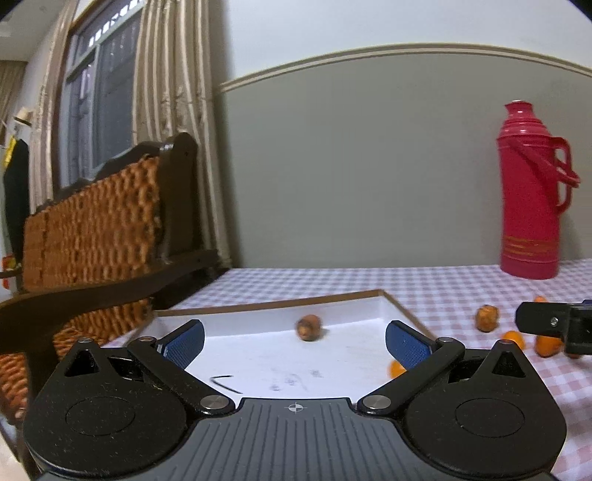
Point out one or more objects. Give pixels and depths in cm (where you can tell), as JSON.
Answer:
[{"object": "brown fruit", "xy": [309, 326], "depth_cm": 33.1}, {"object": "shallow white cardboard box", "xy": [355, 309], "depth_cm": 36.7}, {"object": "red thermos", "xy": [531, 192]}]

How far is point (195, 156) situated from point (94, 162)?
932mm

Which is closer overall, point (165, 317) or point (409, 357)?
point (409, 357)

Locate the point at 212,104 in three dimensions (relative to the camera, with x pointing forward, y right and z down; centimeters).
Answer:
(68.4, -24.0, -43.4)

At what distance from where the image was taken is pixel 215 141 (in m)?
0.71

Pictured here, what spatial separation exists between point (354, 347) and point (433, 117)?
0.55m

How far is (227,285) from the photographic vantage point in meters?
0.61

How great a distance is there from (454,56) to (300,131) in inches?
18.26

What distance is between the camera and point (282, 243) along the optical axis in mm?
738

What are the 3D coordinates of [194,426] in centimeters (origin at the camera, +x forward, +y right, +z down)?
(5.1, -2.3, 3.9)

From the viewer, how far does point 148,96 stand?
0.69 m

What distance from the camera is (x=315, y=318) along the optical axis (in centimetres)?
34.2

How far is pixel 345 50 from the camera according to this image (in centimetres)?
56.4

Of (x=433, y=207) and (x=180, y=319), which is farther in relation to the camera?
(x=433, y=207)

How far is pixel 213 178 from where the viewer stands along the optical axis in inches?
28.20

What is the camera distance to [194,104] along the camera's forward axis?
2.226 feet

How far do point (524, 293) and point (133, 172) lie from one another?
3.165ft

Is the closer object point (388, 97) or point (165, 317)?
point (165, 317)
